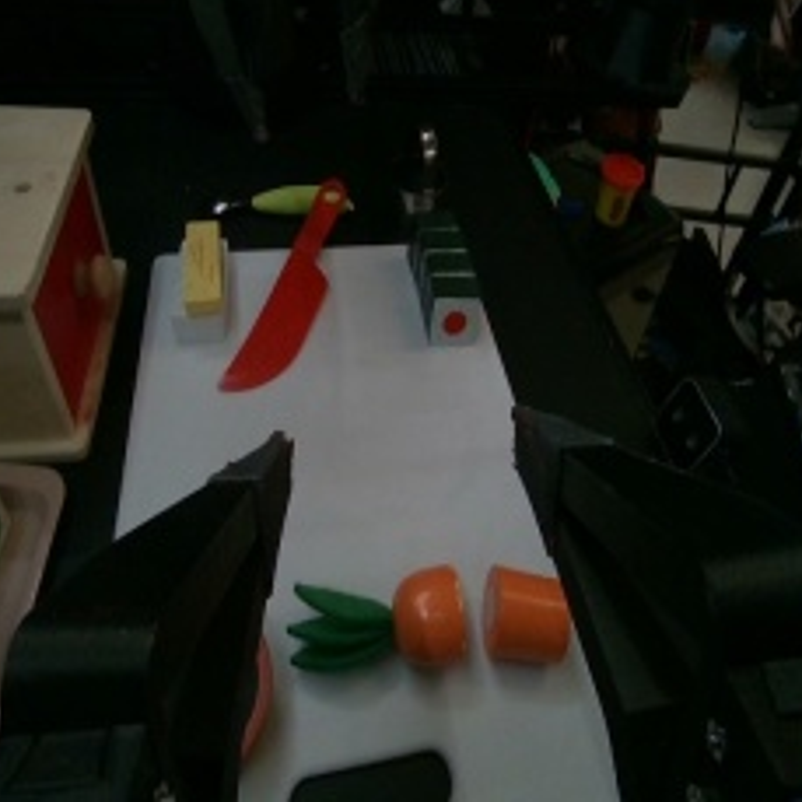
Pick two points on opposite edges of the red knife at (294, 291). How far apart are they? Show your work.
Real span: about 3.4 cm
Endpoints: (278, 283), (318, 304)
Span in the image = sqrt((318 - 278)^2 + (304 - 283)^2) = 45 px
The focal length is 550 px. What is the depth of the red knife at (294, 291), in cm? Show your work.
Distance from the camera = focal length * real span / span in the image = 550 * 3.4 / 45 = 41.6 cm
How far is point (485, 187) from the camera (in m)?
0.563
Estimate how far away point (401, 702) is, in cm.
28.5
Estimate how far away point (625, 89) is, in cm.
70.3
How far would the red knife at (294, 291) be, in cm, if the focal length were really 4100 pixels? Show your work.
Distance from the camera = focal length * real span / span in the image = 4100 * 3.4 / 45 = 309.8 cm
